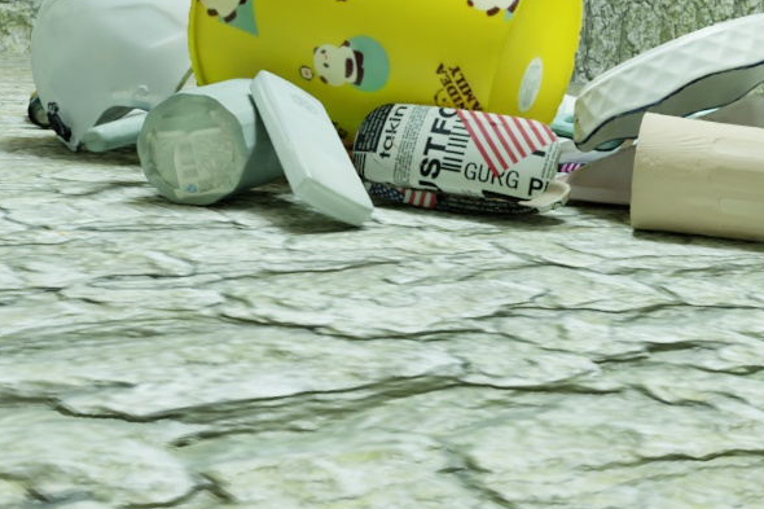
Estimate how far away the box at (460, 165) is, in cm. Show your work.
Edges: (353, 162), (566, 184)
True size ≈ 15.9 cm
Size in pixels = sqrt((566 - 353)^2 + (184 - 162)^2) = 214 px
Focal length ≈ 1190 px
Distance = focal length * true size / size in pixels = 1190 * 15.9 / 214 = 88.4 cm
